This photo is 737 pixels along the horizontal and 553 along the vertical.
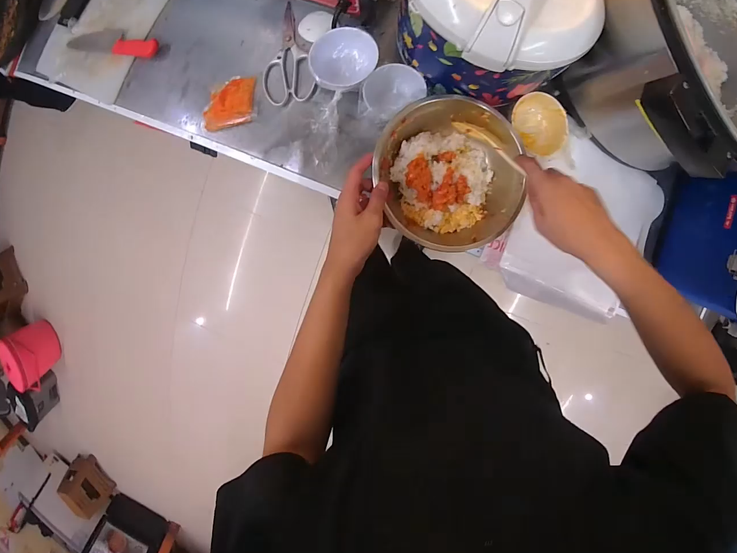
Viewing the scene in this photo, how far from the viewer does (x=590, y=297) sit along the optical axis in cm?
51.2

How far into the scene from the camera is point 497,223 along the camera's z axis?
0.479 metres

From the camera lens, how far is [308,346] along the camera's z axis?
38.7 cm

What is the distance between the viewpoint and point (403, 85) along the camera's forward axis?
1.608ft

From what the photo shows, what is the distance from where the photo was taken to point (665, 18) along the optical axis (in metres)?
0.186

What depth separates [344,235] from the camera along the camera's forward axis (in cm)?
41.1

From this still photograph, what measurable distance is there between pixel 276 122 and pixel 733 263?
0.747 m

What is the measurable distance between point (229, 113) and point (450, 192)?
36.5cm

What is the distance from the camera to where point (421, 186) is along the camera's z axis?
47.6 cm

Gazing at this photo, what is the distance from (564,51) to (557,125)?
7.35 inches

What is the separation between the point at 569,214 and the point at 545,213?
2.7cm

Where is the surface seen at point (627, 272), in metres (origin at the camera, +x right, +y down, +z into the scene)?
(0.265, 0.000, 0.294)

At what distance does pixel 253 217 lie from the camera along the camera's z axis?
13.106 feet

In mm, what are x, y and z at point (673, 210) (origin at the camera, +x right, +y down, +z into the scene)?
(582, -122, 486)

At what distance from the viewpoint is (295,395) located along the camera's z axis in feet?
1.218

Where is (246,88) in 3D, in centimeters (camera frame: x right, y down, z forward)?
(-20.9, -29.0, 48.3)
